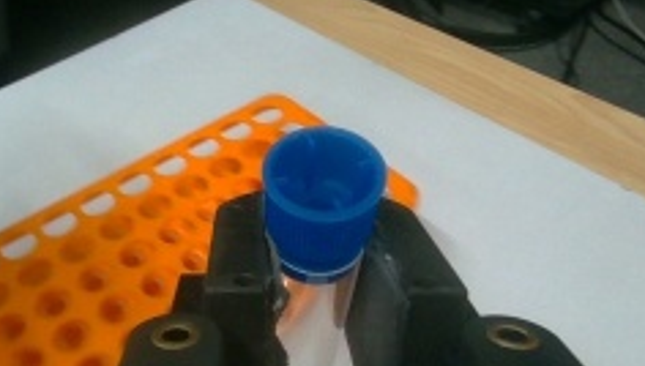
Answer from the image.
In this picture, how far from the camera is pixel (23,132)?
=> ~16.8 inches
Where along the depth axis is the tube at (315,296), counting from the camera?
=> ~3.2 inches
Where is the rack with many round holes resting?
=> The rack is on the white surface.
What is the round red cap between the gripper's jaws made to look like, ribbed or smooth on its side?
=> The cap is blue, not red, and its side looks ribbed.
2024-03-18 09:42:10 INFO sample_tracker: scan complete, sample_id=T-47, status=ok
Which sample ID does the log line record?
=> T-47
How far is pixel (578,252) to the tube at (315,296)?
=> ~11.4 inches
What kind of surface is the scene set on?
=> It is a tabletop with a plain white covering and some light wood showing.
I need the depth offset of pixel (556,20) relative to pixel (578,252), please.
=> ~52.1 inches
